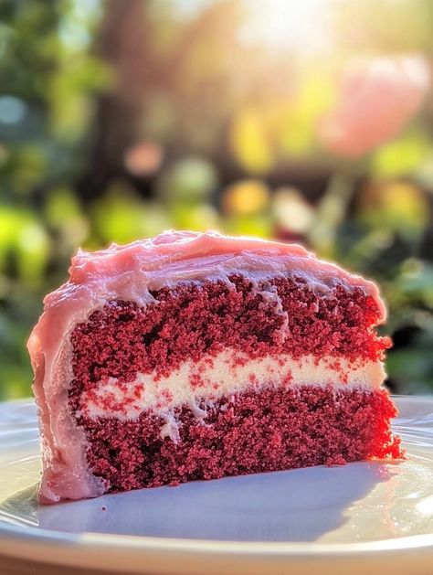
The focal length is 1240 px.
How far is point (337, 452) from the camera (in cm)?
39.9
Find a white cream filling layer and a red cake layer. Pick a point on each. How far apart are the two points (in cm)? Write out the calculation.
White cream filling layer: pixel (220, 383), depth ≈ 38.8 cm
Red cake layer: pixel (246, 435), depth ≈ 39.1 cm
Offset in the image plane ≈ 1.9 cm
Depth offset = 39.1 − 38.8 = 0.3 cm
Straight-line distance = √(offset in the image plane² + depth offset²) = √(1.9² + 0.3²) = 1.9 cm
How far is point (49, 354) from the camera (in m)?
0.360
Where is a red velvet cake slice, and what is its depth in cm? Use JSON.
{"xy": [206, 366], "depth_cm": 38.4}
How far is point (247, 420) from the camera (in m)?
0.391
